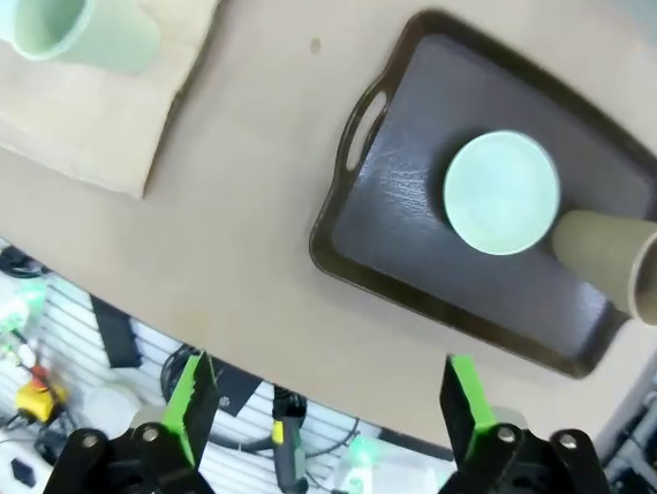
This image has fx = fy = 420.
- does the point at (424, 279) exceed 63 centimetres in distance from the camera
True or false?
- false
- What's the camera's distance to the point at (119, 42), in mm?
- approx. 274 millimetres
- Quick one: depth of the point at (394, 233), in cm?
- approx. 42.2 centimetres
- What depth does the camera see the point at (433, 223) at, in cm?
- approx. 41.8 centimetres
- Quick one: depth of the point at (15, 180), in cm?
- approx. 41.8 centimetres
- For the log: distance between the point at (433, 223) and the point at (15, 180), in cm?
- approx. 50.5 centimetres
